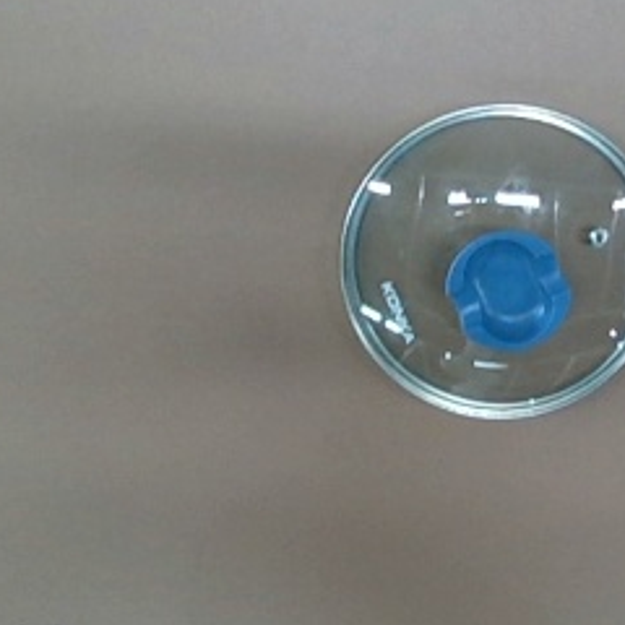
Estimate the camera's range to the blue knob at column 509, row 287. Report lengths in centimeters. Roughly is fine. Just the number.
49
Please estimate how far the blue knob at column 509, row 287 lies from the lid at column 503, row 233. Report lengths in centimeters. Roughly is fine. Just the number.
3
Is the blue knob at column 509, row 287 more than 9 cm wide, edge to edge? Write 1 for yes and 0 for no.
0
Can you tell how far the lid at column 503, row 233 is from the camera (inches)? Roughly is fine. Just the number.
19
